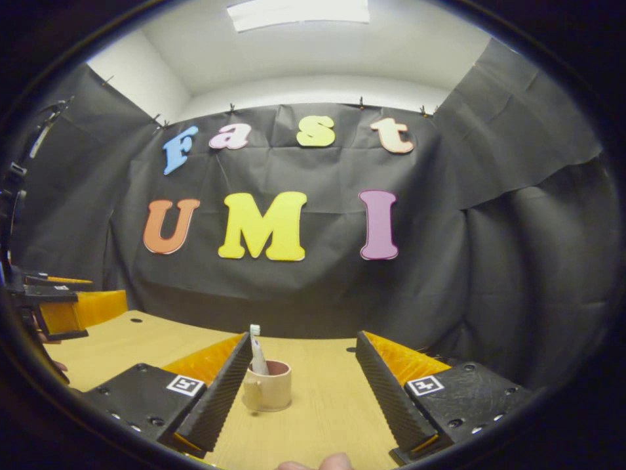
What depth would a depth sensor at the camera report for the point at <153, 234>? Approx. 798 millimetres.
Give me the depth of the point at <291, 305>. Approx. 717 millimetres.
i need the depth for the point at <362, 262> Approx. 734 millimetres.
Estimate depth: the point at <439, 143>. Approx. 872 millimetres.
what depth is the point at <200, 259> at Approx. 753 millimetres.
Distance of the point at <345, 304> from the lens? Approx. 721 millimetres.
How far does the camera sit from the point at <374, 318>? Approx. 713 millimetres.
